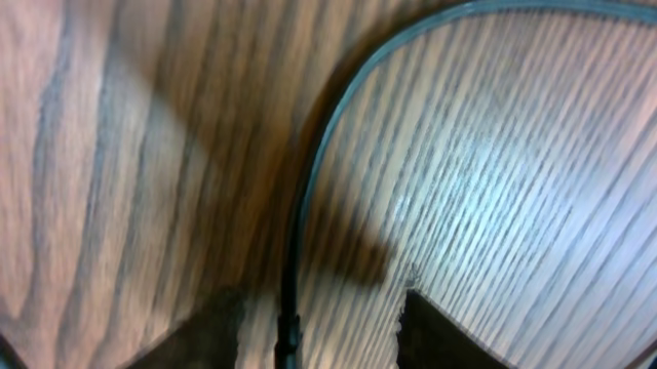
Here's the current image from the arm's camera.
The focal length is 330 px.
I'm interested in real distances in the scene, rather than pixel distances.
The straight-line distance between the point at (180, 321) and the point at (242, 241) is 0.035 m.
The straight-line distance between the point at (198, 19) and the point at (279, 109) is 0.026 m.
The straight-line distance between the point at (28, 135) and the point at (41, 138) is 0.003 m.
